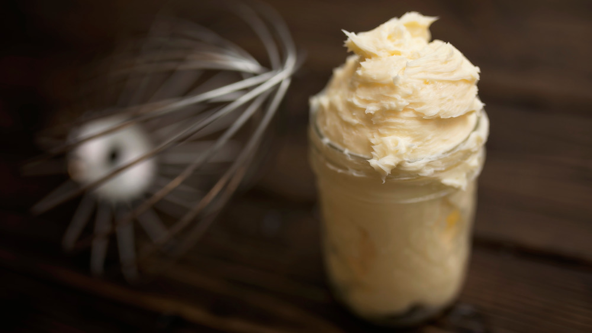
Prompt: Depth check: which is nearer the camera, the point at (304,176) or the glass jar?
Response: the glass jar

Prompt: Depth check: which is nearer the camera, the point at (522,117) or the point at (459,149)?
Response: the point at (459,149)

Prompt: Work out how far the butter at (399,171) is from the glass jar at (394,232).
Response: 36 mm

Prompt: At what distance from the camera does the butter at (399,171) appear?
Response: 271 mm

